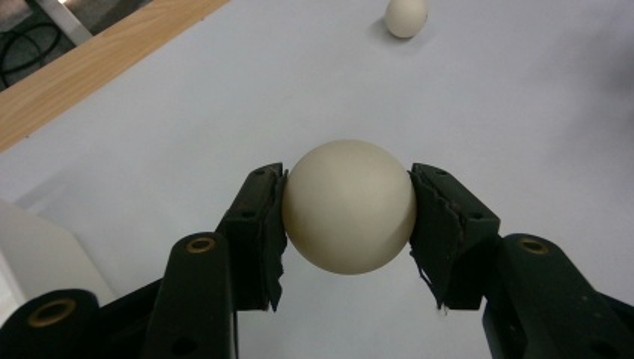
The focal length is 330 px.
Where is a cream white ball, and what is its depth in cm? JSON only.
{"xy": [405, 29], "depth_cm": 30.7}
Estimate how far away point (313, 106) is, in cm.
29.5
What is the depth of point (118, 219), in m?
0.25
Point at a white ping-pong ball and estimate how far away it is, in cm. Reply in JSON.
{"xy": [349, 199], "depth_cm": 7.4}
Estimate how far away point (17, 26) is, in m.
1.27
